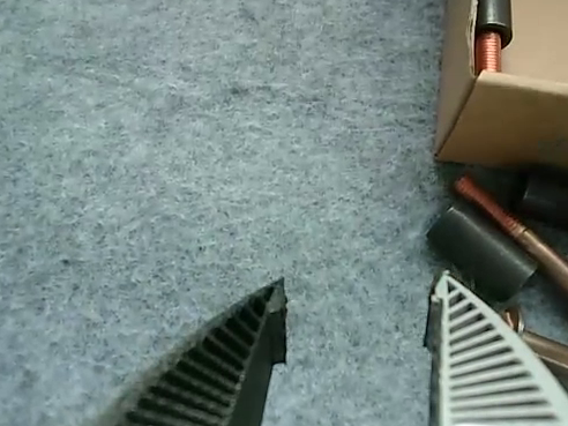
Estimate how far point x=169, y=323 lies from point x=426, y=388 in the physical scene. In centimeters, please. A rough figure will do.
Roughly 9cm
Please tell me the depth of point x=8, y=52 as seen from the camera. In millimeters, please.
Roughly 222mm
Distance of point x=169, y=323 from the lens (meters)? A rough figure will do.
Roughly 0.18m
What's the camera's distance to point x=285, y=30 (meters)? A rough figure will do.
Roughly 0.22m
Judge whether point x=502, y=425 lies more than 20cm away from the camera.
Nope
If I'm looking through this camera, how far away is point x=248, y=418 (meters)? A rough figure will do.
Roughly 0.10m
